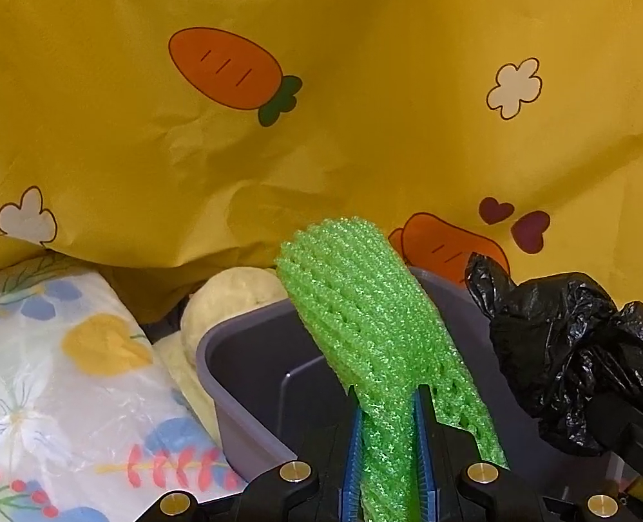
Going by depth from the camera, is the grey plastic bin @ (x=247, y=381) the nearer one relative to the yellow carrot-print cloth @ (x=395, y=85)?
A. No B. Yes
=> B. Yes
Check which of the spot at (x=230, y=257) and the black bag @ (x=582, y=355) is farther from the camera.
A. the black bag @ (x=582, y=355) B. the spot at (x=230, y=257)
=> B. the spot at (x=230, y=257)
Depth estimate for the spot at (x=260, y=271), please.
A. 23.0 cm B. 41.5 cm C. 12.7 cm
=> B. 41.5 cm
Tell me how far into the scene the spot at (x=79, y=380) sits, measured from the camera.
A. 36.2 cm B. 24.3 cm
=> B. 24.3 cm
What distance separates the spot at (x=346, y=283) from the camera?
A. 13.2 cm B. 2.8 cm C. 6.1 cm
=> A. 13.2 cm
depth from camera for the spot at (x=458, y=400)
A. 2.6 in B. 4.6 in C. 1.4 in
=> B. 4.6 in
